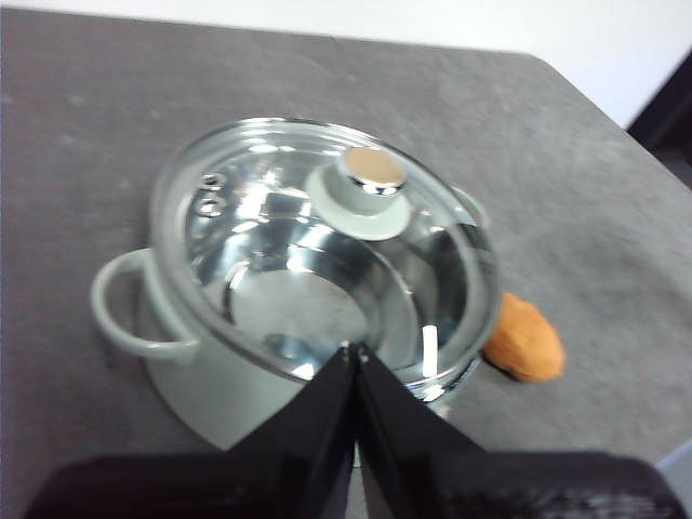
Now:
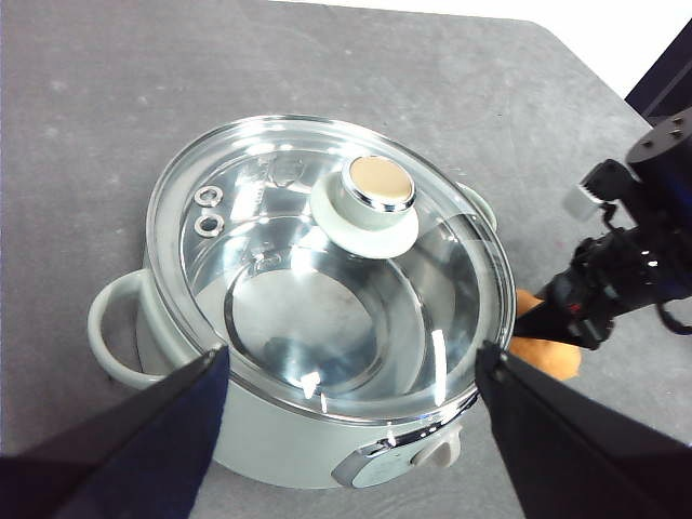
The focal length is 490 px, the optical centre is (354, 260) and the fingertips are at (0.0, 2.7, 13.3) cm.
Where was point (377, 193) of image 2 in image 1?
[369, 178]
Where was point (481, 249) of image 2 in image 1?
[468, 240]
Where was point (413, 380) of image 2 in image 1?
[402, 362]
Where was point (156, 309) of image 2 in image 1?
[157, 283]
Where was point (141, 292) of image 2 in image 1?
[143, 269]
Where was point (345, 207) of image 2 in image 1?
[340, 193]
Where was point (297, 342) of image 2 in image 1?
[293, 332]
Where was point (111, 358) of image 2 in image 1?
[114, 326]
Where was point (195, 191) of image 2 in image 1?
[200, 180]
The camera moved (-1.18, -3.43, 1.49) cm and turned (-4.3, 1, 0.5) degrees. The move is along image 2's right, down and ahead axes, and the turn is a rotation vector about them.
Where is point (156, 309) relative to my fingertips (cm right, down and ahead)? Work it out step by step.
Match in image 1: (157, 283)
Lens distortion: small
Without the rotation = (157, 283) rotated by (4.3, -1, -0.5) degrees = (147, 248)
Disparity in y = 248 - 309 = -61 px
Pixels from centre = 248 - 260 = -12 px
Depth = (focal length * move down - pixels from centre * move ahead) / disparity = (490 * (-3.43) - (-12) * 1.49) / (-61) = (-1680.7 - (-17.88)) / (-61) = -1662.82 / (-61) = 27.3 cm
Right of the camera = (x - centre x) * depth / focal length = (156 - 354) * 27.3 / 490 = -11.0 cm
Down from the camera = (y - centre y) * depth / focal length = (309 - 260) * 27.3 / 490 = 2.7 cm
From the fingertips = (right, down, depth) - fingertips = (-11.0, 2.7, 27.3) - (0.0, 2.7, 13.3) = (-11.0, 0.0, 14.0) cm
Would closing now pinch that exact spot? no
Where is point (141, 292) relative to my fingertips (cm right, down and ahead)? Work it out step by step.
Match in image 1: (143, 269)
Lens distortion: small
Without the rotation = (143, 269) rotated by (4.3, -1, -0.5) degrees = (132, 234)
Disparity in y = 234 - 292 = -58 px
Pixels from centre = 234 - 260 = -26 px
Depth = (focal length * move down - pixels from centre * move ahead) / disparity = (490 * (-3.43) - (-26) * 1.49) / (-58) = (-1680.7 - (-38.74)) / (-58) = -1641.96 / (-58) = 28.3 cm
Right of the camera = (x - centre x) * depth / focal length = (141 - 354) * 28.3 / 490 = -12.3 cm
Down from the camera = (y - centre y) * depth / focal length = (292 - 260) * 28.3 / 490 = 1.8 cm
From the fingertips = (right, down, depth) - fingertips = (-12.3, 1.8, 28.3) - (0.0, 2.7, 13.3) = (-12.3, -0.9, 15.0) cm
Would closing now pinch that exact spot? no
